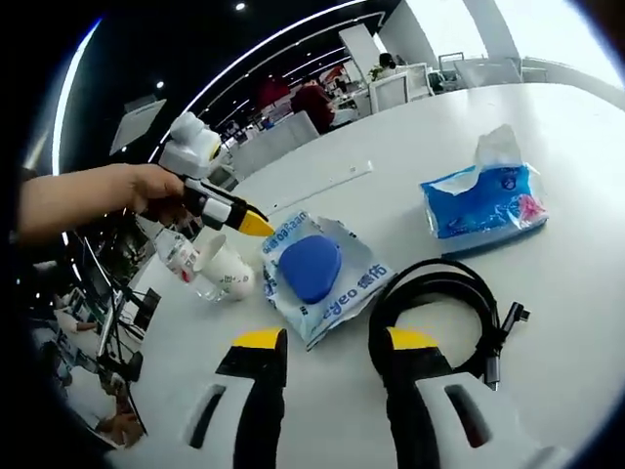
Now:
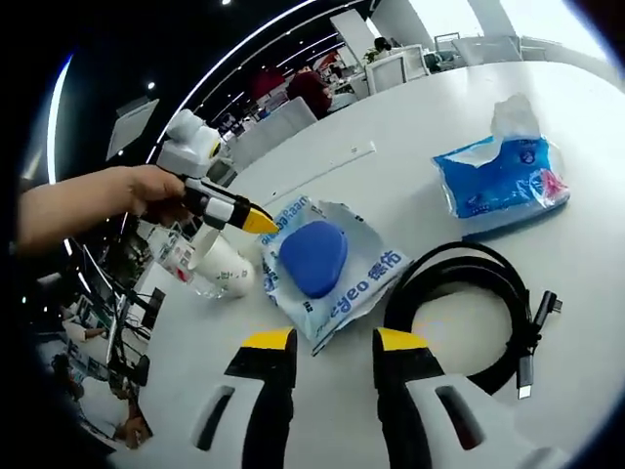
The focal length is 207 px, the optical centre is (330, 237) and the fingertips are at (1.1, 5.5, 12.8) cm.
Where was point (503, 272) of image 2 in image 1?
[475, 285]
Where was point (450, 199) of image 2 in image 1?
[432, 222]
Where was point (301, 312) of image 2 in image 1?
[297, 315]
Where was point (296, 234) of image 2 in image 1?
[295, 245]
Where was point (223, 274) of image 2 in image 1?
[226, 277]
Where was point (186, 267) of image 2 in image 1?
[190, 268]
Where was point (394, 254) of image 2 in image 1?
[380, 267]
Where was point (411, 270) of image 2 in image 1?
[394, 281]
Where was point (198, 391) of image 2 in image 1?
[192, 391]
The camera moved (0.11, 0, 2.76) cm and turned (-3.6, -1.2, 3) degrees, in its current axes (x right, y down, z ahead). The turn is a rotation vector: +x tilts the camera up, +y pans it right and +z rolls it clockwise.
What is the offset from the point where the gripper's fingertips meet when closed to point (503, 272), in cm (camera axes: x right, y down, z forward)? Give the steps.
Match in image 1: (475, 285)
Lens distortion: too large to triangulate
Depth: about 10.8 cm
Right of the camera: about 12.4 cm
Down from the camera: about 2.5 cm
From the fingertips = (right, down, depth) - fingertips = (12.4, 2.5, 10.8) - (1.1, 5.5, 12.8) = (11.3, -3.0, -2.0) cm
Between the fingers? no
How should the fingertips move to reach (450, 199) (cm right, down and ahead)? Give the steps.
Match in image 1: (432, 222)
Lens distortion: too large to triangulate
Depth: about 15.0 cm
Right of the camera: about 10.0 cm
Down from the camera: about -3.2 cm
From the fingertips = (right, down, depth) - fingertips = (10.0, -3.2, 15.0) - (1.1, 5.5, 12.8) = (8.9, -8.7, 2.2) cm
Between the fingers? no
